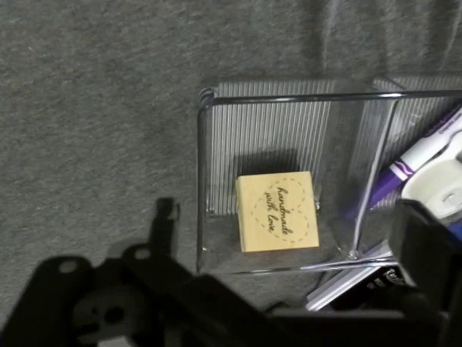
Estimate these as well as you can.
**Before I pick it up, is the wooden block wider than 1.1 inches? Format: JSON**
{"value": true}

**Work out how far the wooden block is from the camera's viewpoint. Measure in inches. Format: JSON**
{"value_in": 11.7}

